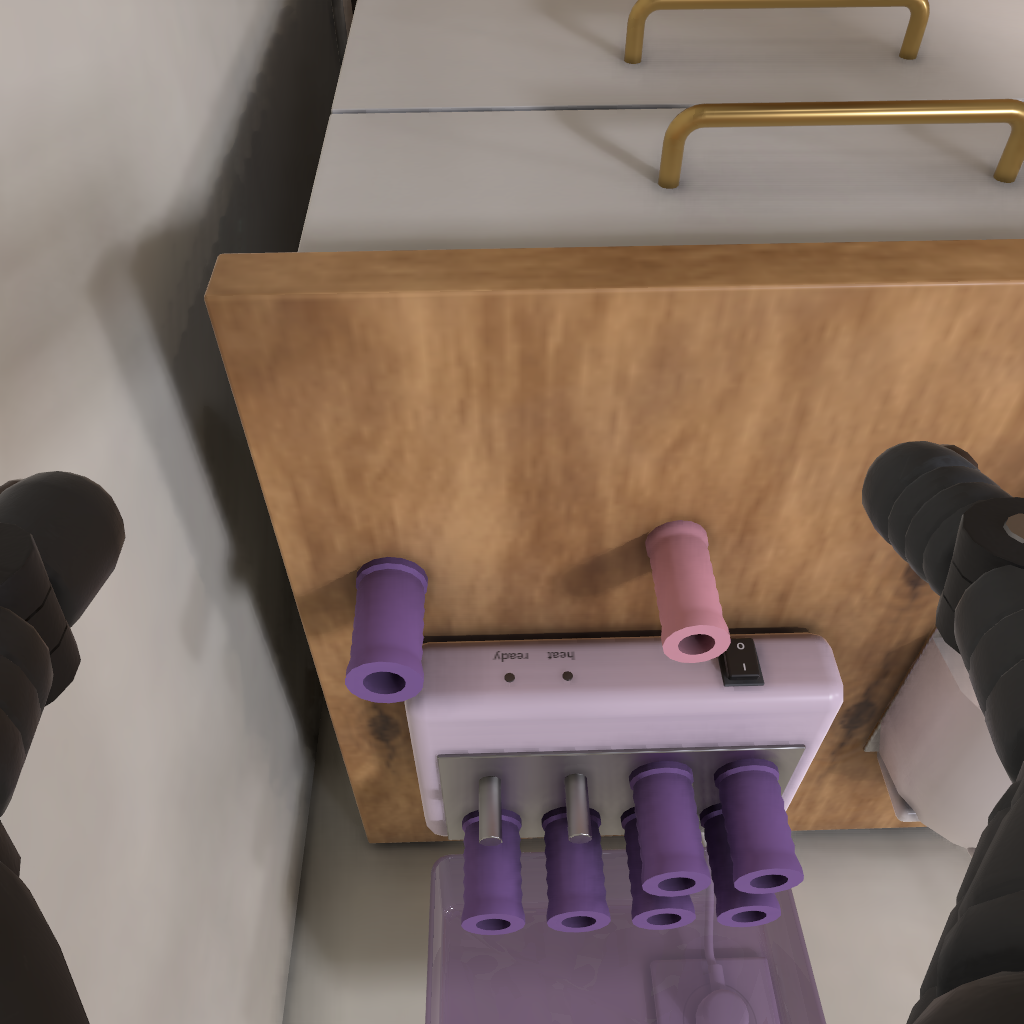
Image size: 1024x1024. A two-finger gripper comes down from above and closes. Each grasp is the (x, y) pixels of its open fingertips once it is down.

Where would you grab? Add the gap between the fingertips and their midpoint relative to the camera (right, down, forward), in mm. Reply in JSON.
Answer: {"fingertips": [[327, 624], [448, 631]], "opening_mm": 57, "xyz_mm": [-59, 56, 434]}

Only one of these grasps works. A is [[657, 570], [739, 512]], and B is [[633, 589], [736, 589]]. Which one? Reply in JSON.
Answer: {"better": "B", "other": "finger_hits_object"}

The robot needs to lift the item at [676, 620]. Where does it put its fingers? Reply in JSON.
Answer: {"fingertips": [[630, 598], [741, 579]]}

